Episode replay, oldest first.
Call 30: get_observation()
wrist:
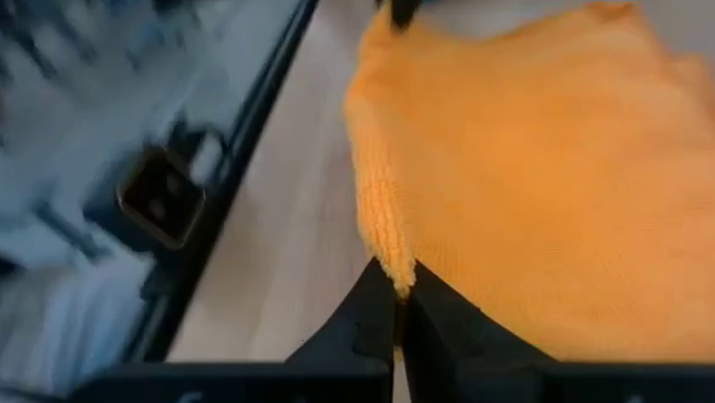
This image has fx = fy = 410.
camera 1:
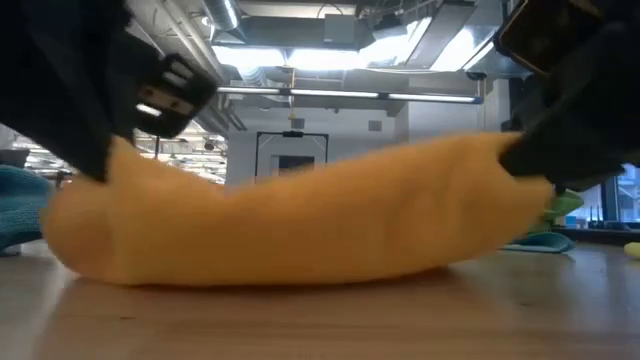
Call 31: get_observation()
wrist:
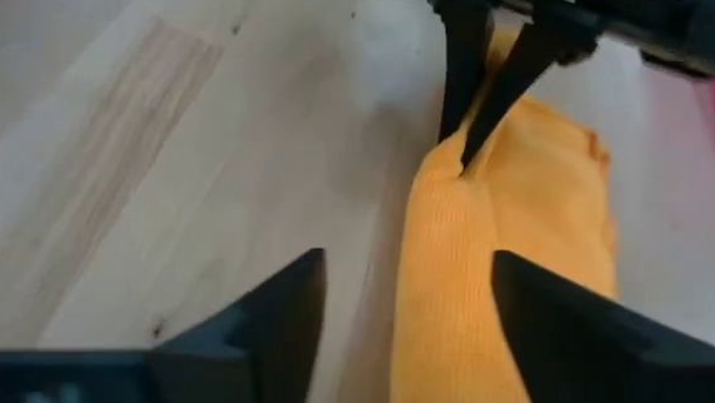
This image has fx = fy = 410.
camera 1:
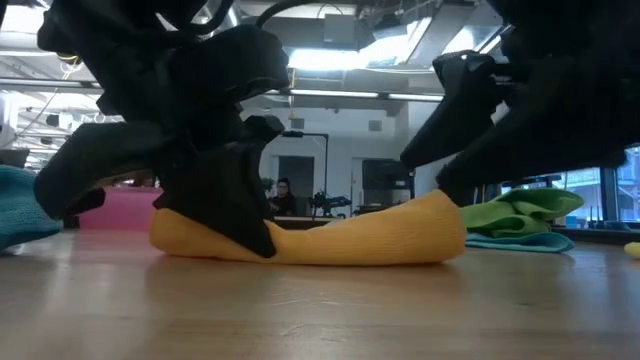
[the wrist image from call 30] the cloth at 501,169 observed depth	17.3 centimetres
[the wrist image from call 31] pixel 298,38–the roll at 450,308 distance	15.8 centimetres
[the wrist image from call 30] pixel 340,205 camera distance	21.0 centimetres
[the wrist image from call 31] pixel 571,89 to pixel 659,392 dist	31.1 centimetres
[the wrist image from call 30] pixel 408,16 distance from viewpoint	21.3 centimetres
